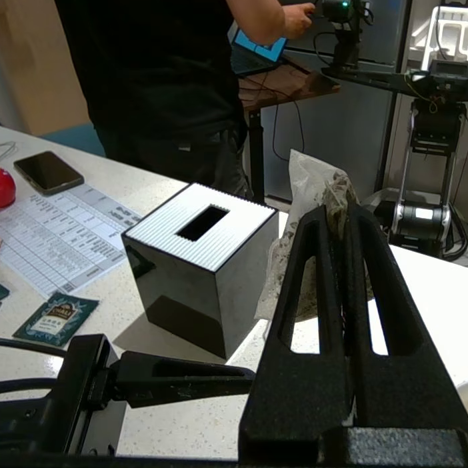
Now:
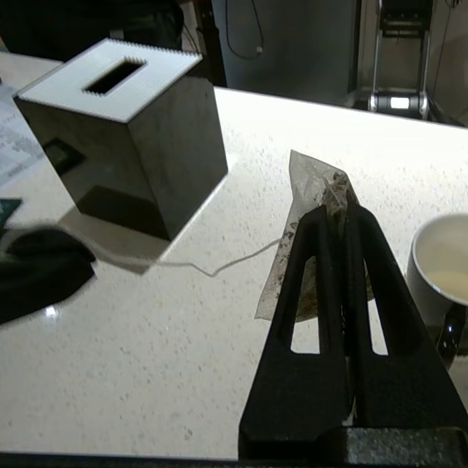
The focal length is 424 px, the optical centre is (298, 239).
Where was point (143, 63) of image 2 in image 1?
[226, 212]
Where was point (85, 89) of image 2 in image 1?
[178, 233]
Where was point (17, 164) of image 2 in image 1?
[94, 265]
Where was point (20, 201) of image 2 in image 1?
[97, 302]
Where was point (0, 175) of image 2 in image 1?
[80, 275]
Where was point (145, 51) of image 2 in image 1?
[228, 198]
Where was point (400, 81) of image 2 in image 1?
[424, 186]
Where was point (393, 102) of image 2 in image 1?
[418, 212]
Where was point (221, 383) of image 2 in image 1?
out of view
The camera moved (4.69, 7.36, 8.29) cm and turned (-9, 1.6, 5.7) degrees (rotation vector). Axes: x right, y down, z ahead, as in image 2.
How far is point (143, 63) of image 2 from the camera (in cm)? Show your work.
Same point in image 1: (226, 212)
Lens distortion: small
Without the rotation = (226, 212) rotated by (9, -1.6, -5.7) degrees = (206, 152)
Disparity in y = 152 - 63 = 89 px
Pixels from centre = 152 - 239 = -87 px
Depth = (focal length * move down - pixels from centre * move ahead) / disparity = (424 * 7.36 - (-87) * 8.29) / 89 = (3120.64 - (-721.23)) / 89 = 3841.87 / 89 = 43.2 cm
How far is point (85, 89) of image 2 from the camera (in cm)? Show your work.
Same point in image 1: (178, 233)
Lens distortion: small
Without the rotation = (178, 233) rotated by (9, -1.6, -5.7) degrees = (160, 178)
Disparity in y = 178 - 89 = 89 px
Pixels from centre = 178 - 239 = -61 px
Depth = (focal length * move down - pixels from centre * move ahead) / disparity = (424 * 7.36 - (-61) * 8.29) / 89 = (3120.64 - (-505.69)) / 89 = 3626.33 / 89 = 40.7 cm
